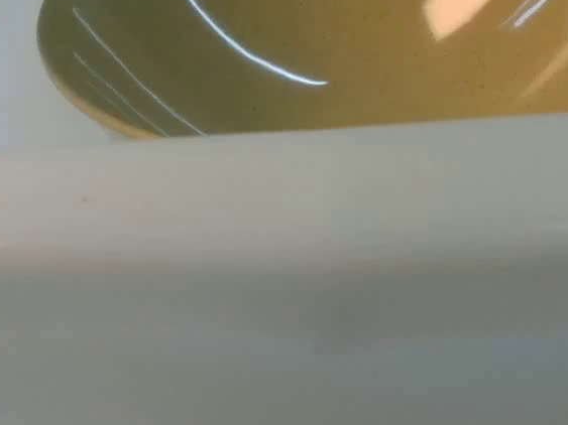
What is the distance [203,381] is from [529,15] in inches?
9.36

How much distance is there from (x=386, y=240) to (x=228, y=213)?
0.075 ft

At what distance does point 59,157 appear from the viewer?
0.453ft

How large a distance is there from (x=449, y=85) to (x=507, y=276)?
25.1 centimetres

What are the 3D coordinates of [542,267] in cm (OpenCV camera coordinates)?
(3.3, 0.7, 11.4)

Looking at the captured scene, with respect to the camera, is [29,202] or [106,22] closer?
[29,202]

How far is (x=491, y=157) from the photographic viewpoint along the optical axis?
0.129m

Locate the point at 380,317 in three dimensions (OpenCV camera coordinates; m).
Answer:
(0.013, 0.014, 0.119)

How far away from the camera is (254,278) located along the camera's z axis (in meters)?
0.119

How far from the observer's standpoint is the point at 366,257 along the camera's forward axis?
118mm

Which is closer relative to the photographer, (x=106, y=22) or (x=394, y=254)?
(x=394, y=254)

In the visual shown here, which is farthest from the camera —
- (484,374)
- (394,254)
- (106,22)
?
(106,22)

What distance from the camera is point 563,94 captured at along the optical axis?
0.306 m

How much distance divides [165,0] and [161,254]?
0.804ft

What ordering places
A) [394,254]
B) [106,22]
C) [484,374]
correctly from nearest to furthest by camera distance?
[394,254], [484,374], [106,22]

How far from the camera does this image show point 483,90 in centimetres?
34.7

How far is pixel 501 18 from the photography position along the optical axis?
1.175 ft

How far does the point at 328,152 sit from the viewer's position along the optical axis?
0.134m

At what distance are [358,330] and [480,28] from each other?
26.8 centimetres

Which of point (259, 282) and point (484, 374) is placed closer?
point (259, 282)

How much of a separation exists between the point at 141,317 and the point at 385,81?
0.850 feet

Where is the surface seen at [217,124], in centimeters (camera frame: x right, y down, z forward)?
(-2.4, -3.3, 33.5)

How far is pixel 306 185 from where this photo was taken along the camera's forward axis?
5.07 inches
